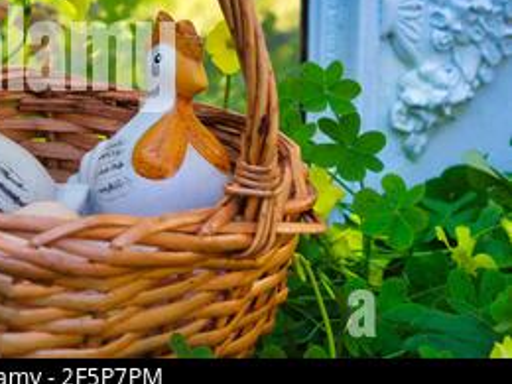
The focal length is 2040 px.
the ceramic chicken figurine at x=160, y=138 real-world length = 9 cm
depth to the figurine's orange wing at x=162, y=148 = 94 cm
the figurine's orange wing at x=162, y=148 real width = 2 cm
